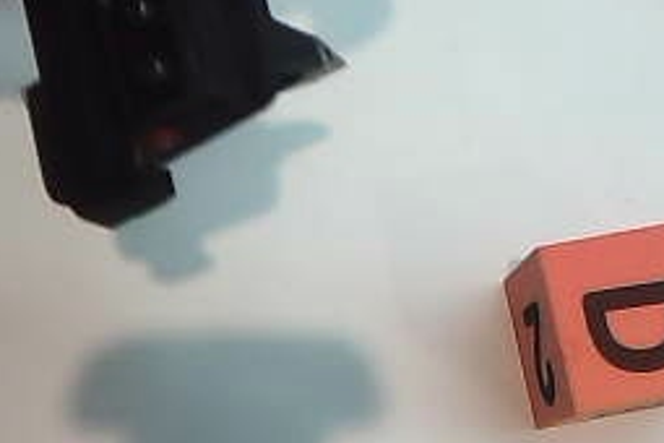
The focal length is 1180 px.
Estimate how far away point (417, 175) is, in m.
0.40
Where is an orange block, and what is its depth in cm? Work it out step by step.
Pixel: (628, 321)
Edges: (605, 235), (639, 406)
Apparent size = sqrt((639 - 605)^2 + (406 - 235)^2) = 174 px
Actual size ≈ 5.0 cm
Distance = focal length * actual size / apparent size = 1180 * 5.0 / 174 = 33.9 cm
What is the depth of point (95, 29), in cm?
21.4
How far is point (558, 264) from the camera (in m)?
0.35
